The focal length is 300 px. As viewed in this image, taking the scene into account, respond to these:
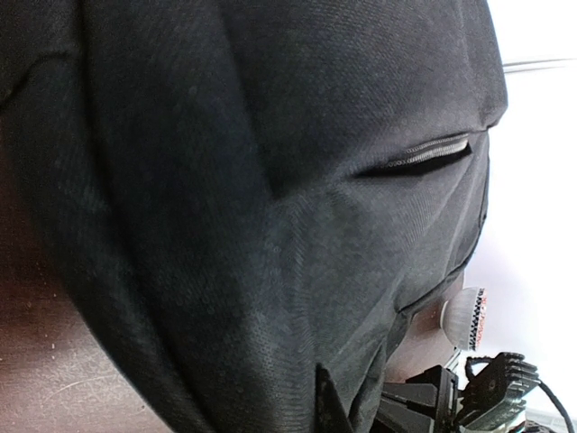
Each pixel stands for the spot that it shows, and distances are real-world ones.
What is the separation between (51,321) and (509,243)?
0.800 meters

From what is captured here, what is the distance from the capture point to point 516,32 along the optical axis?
466 millimetres

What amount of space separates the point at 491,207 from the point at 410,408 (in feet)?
2.096

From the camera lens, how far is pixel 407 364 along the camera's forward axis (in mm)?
390

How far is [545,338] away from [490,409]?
63.0 cm

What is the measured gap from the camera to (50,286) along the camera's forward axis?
10.3 cm

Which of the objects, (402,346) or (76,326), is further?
(402,346)

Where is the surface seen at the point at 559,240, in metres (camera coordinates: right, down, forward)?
(0.606, 0.034, 0.517)

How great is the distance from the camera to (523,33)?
1.519ft

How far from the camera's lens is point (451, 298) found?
514 mm

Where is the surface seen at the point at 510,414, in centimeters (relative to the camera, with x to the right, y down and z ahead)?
(11.6, 10.2, 11.3)

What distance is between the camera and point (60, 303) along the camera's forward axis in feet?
0.349

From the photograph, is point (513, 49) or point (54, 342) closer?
point (54, 342)

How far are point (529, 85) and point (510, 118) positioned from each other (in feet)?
0.377

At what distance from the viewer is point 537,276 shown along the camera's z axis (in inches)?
21.53

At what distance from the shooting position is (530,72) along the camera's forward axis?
1.845 feet

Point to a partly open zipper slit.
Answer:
(419, 155)

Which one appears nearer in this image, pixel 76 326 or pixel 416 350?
pixel 76 326
